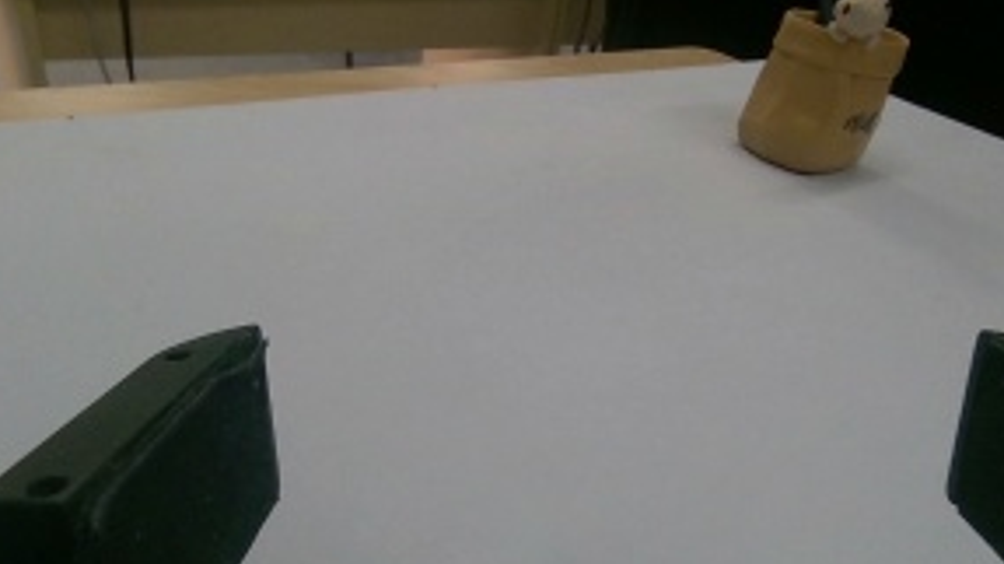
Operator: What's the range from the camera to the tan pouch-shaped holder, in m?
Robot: 0.429 m
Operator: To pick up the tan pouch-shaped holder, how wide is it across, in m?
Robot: 0.075 m
